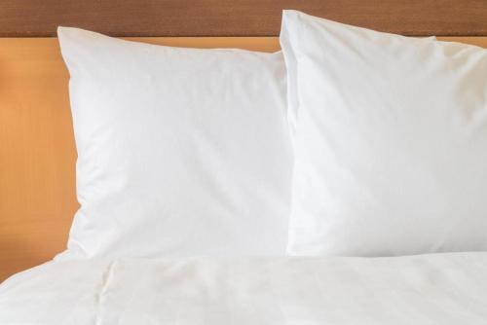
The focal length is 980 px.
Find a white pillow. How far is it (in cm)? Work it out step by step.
Position in the image: (176, 150)
Edges: (59, 39), (285, 237)
Apparent span = sqrt((285 - 59)^2 + (237 - 39)^2) = 300 px
Actual span: about 62.0 cm
Distance = focal length * actual span / apparent span = 980 * 62.0 / 300 = 202.5 cm
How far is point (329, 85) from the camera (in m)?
1.968
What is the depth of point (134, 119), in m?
2.009
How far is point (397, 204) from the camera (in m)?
1.876
